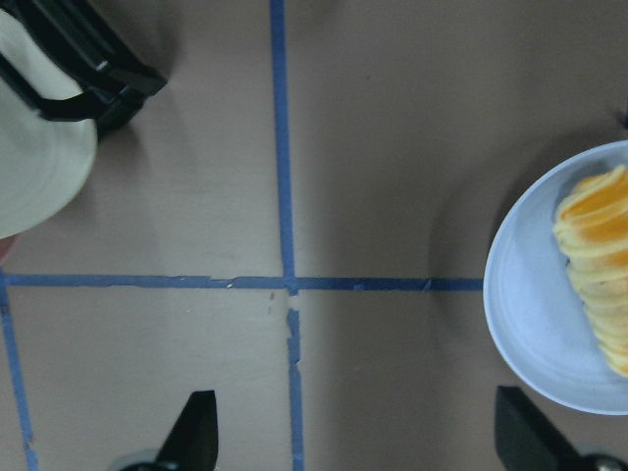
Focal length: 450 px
Which is nearer to us in this shot, pixel (x=10, y=373) or pixel (x=496, y=233)? Format: JSON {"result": "pixel (x=496, y=233)"}
How far away does pixel (x=527, y=314) sit from the point where this was shot (centimetres)? Round it. Format: JSON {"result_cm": 34}
Distance of pixel (x=388, y=405) from the lens (centimetres)? Round it. Format: JSON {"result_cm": 37}
